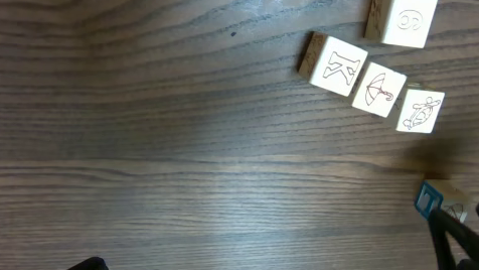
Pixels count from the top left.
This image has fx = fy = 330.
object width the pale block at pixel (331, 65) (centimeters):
3.6
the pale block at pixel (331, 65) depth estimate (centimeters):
20.0
